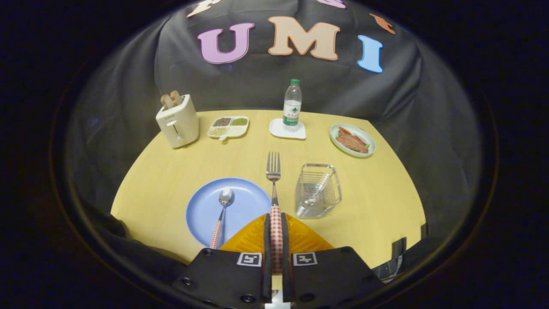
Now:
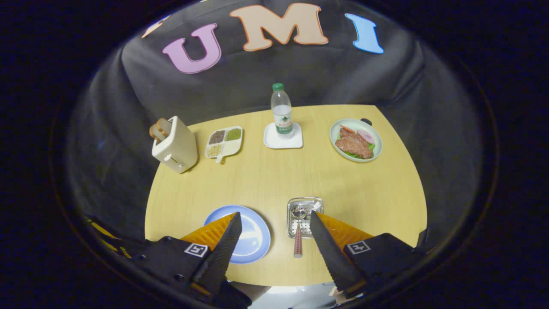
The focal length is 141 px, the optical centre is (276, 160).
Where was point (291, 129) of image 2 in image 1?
[296, 123]
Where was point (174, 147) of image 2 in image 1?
[183, 115]
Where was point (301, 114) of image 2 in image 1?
[304, 116]
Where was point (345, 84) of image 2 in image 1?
[344, 97]
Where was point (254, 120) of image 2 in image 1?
[260, 115]
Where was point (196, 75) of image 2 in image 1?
[216, 66]
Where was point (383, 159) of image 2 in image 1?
[377, 158]
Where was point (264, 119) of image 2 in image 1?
[270, 115]
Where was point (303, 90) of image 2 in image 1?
[308, 98]
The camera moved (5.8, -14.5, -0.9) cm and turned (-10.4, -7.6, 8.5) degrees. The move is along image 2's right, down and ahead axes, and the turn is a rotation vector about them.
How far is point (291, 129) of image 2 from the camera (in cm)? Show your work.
In image 1: (296, 123)
Lens distortion: too large to triangulate
Estimated depth ~ 46.9 cm
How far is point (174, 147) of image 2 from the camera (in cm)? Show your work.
In image 1: (183, 115)
Lens distortion: too large to triangulate
Estimated depth ~ 39.2 cm
